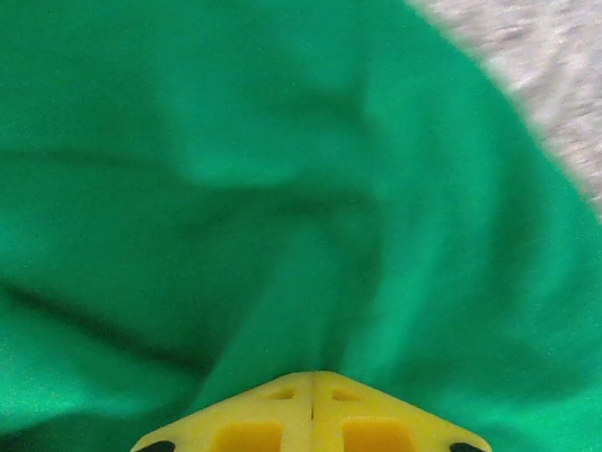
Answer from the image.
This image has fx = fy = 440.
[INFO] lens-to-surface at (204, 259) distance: 87 millimeters
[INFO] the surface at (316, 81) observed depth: 90 millimeters
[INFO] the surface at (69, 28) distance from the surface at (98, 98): 14 millimeters
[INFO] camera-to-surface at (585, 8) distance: 99 millimeters
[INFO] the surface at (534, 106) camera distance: 101 millimeters
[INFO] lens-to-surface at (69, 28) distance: 83 millimeters
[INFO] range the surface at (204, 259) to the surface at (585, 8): 101 millimeters
